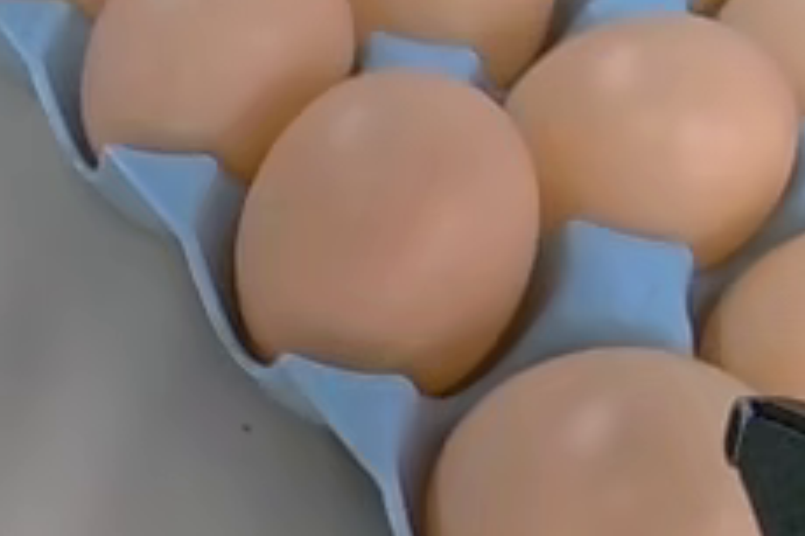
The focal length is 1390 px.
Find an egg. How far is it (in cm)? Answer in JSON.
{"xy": [383, 222], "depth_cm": 17.7}
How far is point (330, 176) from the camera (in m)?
0.181
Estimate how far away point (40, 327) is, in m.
0.218
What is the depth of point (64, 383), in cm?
21.0
